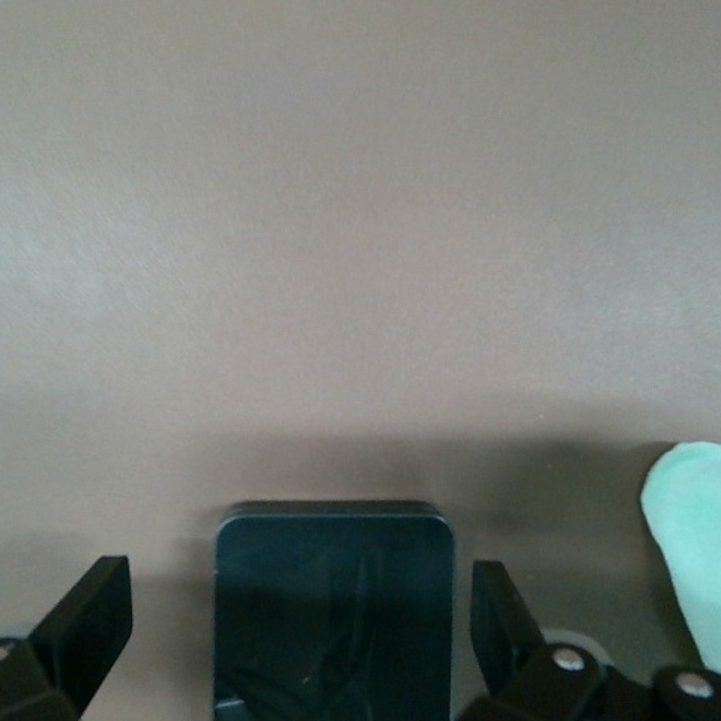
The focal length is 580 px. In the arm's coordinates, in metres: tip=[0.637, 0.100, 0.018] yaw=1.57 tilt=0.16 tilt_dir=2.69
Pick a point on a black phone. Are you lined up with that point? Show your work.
Black phone: at (332, 616)
Going straight down, the gripper lands at: (305, 562)
Error right in the picture ≈ 0.008 m
Error up in the picture ≈ -0.017 m
Picture right, in the arm's axes = (cos(yaw), sin(yaw)) = (cos(1.57), sin(1.57)) = (0.001, 1.000)
Picture up, in the arm's axes = (-sin(yaw), cos(yaw)) = (-1.000, 0.001)
Move = error right × picture right + error up × picture up = 0.008 × (0.001, 1.000) + (-0.017) × (-1.000, 0.001) = (0.017, 0.008) m
Goal = tip + move = (0.637, 0.100) + (0.017, 0.008) = (0.654, 0.108) m
Length of the move = √(0.017² + 0.008²) = 0.019 m
Lined up (within 0.02 m)? 0.019 < 0.02, so yes
